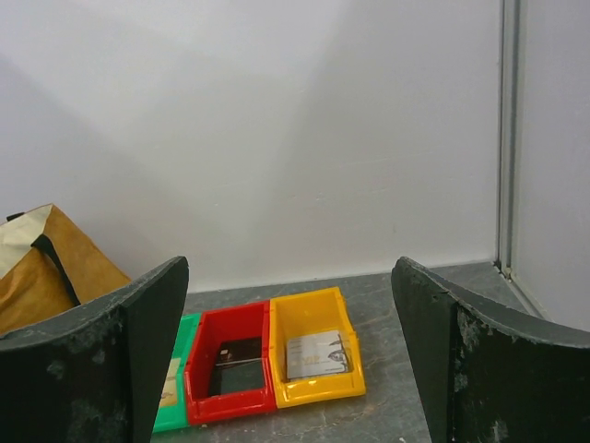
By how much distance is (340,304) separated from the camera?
571 millimetres

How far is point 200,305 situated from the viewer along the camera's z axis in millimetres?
797

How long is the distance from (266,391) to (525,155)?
57.3 cm

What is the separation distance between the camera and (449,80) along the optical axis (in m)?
0.64

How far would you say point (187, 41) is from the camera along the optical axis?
0.67 m

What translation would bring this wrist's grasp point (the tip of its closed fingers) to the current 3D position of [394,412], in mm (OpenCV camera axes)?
(132, 227, 314)

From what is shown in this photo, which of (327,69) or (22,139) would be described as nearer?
(327,69)

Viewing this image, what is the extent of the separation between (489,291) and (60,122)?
0.92 m

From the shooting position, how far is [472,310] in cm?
8.9

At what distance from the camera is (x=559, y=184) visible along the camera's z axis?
53.0 cm

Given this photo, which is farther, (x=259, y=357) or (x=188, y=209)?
(x=188, y=209)

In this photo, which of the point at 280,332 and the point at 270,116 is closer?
the point at 280,332

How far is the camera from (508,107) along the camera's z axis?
2.059 feet

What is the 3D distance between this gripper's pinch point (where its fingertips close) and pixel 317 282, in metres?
0.66

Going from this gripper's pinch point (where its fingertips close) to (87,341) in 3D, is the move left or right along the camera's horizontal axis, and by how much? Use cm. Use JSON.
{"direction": "left", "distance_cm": 4.3}

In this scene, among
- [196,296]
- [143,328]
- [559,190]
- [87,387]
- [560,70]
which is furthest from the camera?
[196,296]

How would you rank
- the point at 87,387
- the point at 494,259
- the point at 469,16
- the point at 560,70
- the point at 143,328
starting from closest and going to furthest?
the point at 87,387, the point at 143,328, the point at 560,70, the point at 469,16, the point at 494,259

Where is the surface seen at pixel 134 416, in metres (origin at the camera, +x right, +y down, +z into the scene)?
(-0.044, 0.054, 0.099)

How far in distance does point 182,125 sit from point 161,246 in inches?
11.51

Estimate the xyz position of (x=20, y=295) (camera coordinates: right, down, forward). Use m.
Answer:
(-0.403, 0.108, 0.528)

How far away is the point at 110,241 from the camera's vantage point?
0.86m

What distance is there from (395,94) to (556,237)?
35.7 centimetres

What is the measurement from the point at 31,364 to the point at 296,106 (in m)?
0.68

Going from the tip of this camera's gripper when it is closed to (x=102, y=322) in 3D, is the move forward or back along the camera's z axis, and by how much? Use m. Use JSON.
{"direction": "back", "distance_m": 0.065}

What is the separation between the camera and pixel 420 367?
0.389 feet

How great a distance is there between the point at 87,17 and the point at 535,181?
0.86 metres

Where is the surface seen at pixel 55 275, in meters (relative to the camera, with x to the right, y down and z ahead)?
(-0.377, 0.083, 0.568)
